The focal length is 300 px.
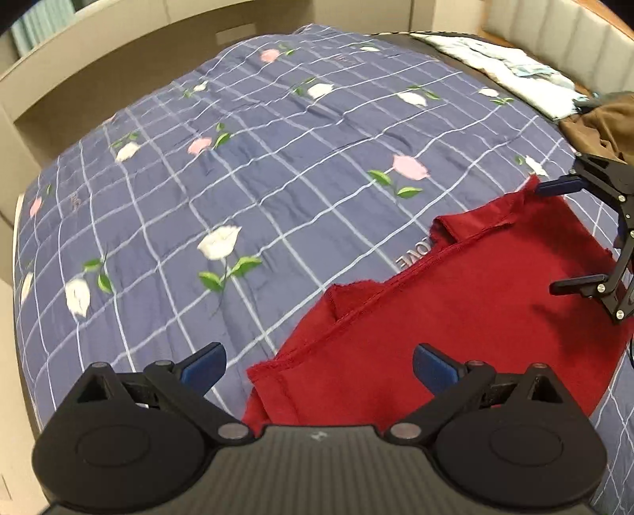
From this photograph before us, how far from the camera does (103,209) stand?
1.084 ft

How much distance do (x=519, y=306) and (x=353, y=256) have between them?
17.5 cm

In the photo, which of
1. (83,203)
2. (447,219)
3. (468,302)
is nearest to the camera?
(468,302)

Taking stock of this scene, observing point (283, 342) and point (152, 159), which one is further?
point (152, 159)

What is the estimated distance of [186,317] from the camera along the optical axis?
254 mm

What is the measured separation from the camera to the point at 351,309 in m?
0.24

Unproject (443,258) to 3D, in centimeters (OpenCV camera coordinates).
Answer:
(11.8, -1.5, 26.1)

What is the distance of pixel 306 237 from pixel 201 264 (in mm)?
112

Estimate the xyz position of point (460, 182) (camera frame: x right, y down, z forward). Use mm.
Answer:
(183, -119, 336)

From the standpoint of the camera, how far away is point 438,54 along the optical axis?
2.239 feet

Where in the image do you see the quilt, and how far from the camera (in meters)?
(238,178), 0.348 meters

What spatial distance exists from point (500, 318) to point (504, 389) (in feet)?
0.58

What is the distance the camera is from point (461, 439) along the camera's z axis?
53mm

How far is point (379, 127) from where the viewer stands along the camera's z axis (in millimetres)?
393

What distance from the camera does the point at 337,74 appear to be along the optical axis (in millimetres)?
478

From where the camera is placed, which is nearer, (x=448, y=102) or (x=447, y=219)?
(x=447, y=219)

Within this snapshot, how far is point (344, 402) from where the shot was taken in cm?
20.3

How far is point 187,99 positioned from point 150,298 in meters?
0.45
